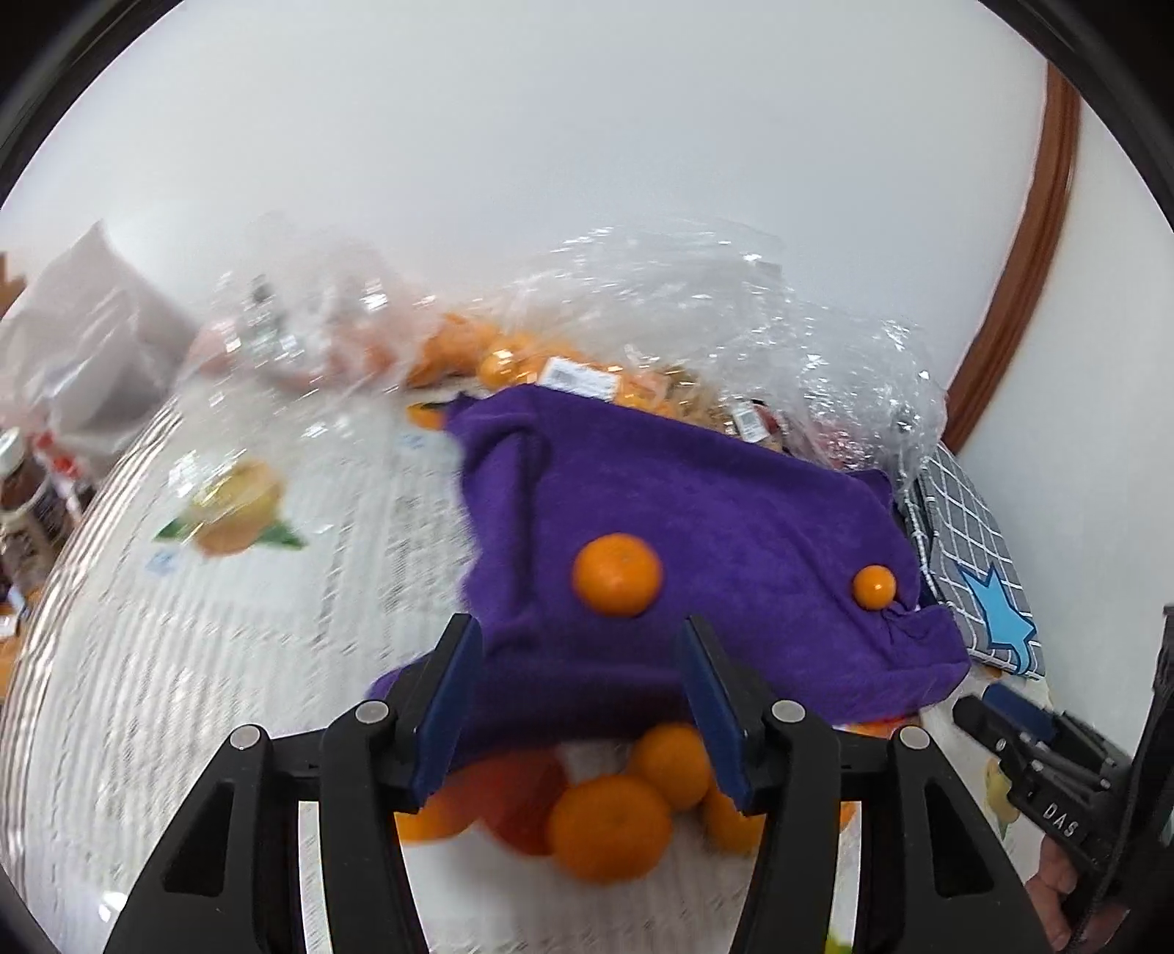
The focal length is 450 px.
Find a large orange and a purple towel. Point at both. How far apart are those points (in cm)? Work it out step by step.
Large orange: pixel (617, 574), depth ≈ 20.1 cm
Purple towel: pixel (760, 538), depth ≈ 30.2 cm
Offset in the image plane ≈ 11.1 cm
Depth offset = 30.2 − 20.1 = 10.1 cm
Distance = √(offset in the image plane² + depth offset²) = √(11.1² + 10.1²) = 15.0 cm
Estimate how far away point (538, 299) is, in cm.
34.7
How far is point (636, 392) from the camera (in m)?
0.35
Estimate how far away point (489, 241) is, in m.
0.35
